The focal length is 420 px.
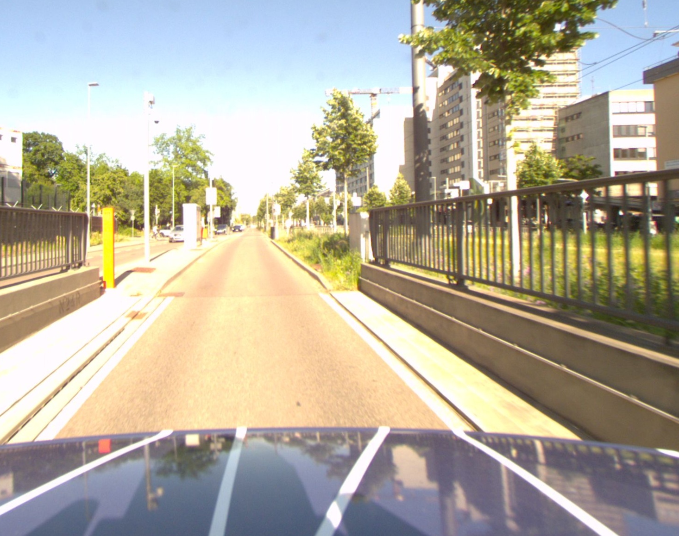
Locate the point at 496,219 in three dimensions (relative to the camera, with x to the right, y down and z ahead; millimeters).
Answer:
(1400, -481, 4382)

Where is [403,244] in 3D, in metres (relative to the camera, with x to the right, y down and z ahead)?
(0.85, -0.36, 6.52)

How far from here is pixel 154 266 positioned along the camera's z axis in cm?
1195

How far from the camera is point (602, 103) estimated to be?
74.2 meters

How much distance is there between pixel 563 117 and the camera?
8244cm

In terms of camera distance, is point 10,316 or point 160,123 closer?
point 10,316

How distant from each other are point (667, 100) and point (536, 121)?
132 ft

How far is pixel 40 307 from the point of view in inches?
197

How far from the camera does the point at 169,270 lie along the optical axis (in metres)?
11.3

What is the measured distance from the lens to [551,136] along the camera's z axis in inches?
3262

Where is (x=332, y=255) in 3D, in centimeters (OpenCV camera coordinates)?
(-30, -34, 1159)

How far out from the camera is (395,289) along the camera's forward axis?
645cm

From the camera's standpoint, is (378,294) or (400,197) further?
(400,197)

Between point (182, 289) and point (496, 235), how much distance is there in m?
7.04

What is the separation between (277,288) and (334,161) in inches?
299

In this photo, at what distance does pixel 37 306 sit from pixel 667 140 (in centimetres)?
5263

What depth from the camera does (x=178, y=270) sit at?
1150 cm

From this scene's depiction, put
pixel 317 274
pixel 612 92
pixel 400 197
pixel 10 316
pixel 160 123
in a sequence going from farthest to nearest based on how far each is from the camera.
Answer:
1. pixel 612 92
2. pixel 400 197
3. pixel 160 123
4. pixel 317 274
5. pixel 10 316

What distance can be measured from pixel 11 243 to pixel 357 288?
582 cm

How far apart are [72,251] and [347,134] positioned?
38.6 ft

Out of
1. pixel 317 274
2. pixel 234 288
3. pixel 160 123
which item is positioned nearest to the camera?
pixel 234 288

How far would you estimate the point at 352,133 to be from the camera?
1548cm

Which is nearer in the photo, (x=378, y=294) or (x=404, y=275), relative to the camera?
(x=378, y=294)
